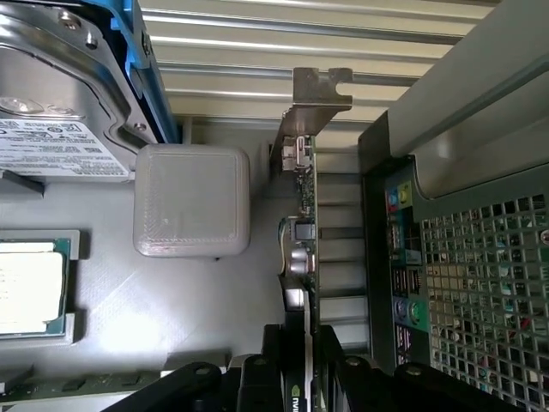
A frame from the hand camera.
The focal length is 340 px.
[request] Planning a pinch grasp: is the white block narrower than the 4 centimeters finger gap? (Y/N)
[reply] Y
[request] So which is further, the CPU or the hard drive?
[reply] The CPU
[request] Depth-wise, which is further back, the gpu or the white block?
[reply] The gpu
